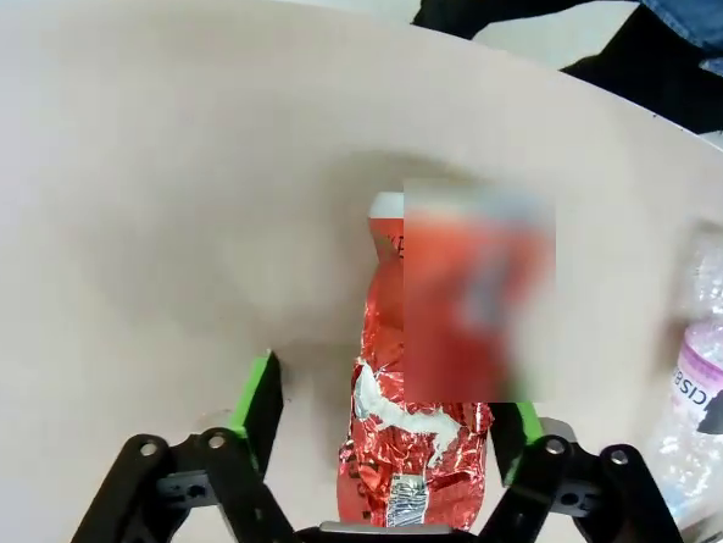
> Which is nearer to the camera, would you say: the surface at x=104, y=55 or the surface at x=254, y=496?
The surface at x=254, y=496.
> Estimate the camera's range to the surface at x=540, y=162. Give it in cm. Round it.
14 centimeters.
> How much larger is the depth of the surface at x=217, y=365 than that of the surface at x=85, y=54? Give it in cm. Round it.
4 centimeters.
